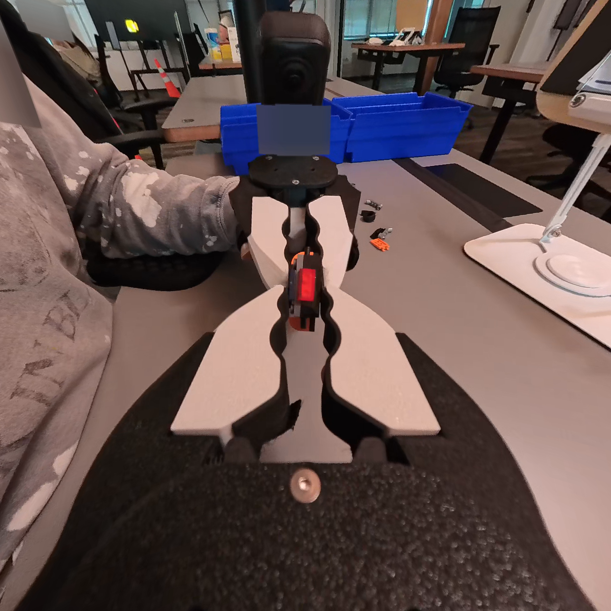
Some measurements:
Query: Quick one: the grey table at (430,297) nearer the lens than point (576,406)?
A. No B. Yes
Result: A
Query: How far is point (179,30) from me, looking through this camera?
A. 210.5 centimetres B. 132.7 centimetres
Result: A
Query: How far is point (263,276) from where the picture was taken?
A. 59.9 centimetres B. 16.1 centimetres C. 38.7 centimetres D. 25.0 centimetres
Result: B
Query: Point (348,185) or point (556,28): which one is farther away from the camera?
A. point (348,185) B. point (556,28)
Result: B
